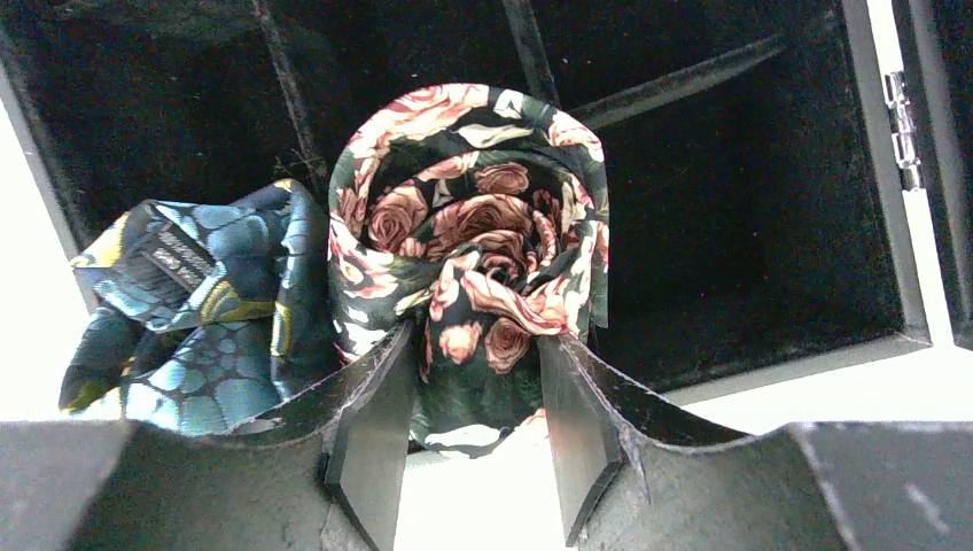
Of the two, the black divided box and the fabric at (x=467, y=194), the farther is the black divided box.
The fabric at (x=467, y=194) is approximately 8 cm in width.
